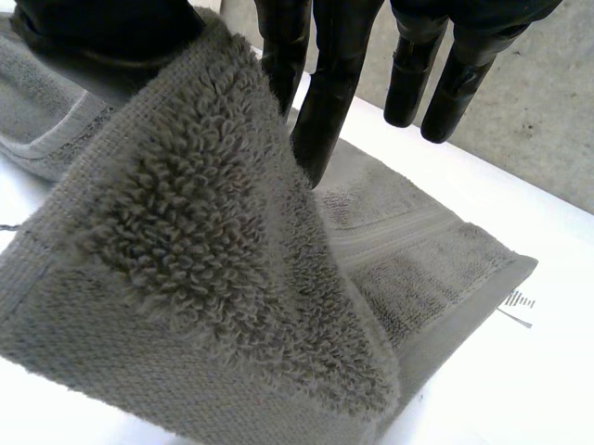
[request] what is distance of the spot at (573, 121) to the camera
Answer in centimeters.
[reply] 54.6 cm
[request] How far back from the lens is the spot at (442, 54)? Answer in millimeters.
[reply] 640 mm
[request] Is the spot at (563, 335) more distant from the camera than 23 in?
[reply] nope
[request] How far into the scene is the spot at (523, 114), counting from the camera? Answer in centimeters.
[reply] 58.3 cm
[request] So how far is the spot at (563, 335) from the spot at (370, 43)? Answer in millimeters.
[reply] 608 mm
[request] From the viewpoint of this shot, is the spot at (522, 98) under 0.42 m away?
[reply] nope
